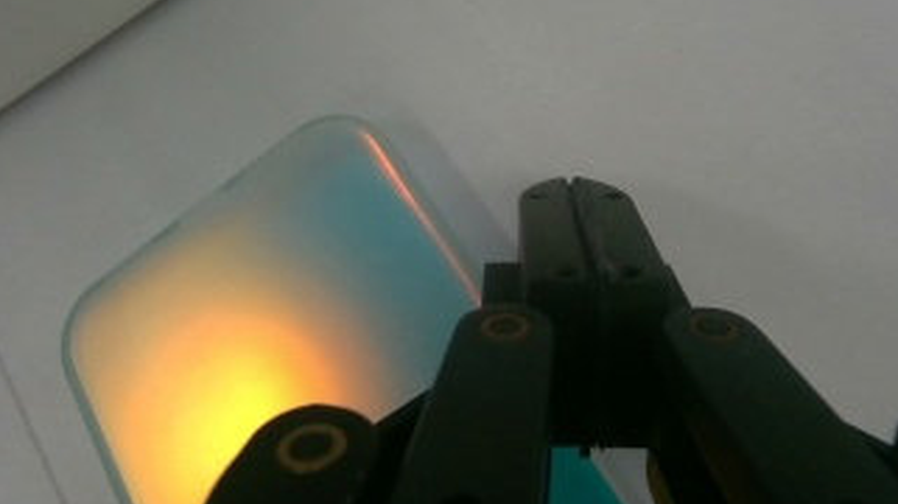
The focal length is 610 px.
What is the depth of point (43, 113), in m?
0.130
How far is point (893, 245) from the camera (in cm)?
10.3
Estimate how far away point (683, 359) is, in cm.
6.7
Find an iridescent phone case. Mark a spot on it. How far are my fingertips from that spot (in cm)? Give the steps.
Where the fingertips would meet: pixel (561, 248), depth ~ 11.2 cm
Iridescent phone case: pixel (289, 303), depth ~ 11.6 cm
Forward = object depth - fingertip depth = 11.6 - 11.2 = 0.4 cm
Right of the fingertips ~ -5.1 cm
Down from the fingertips ~ 1.1 cm
Distance = sqrt(forward**2 + right**2 + down**2) = sqrt(0.4**2 + (-5.1)**2 + 1.1**2) = 5.2 cm
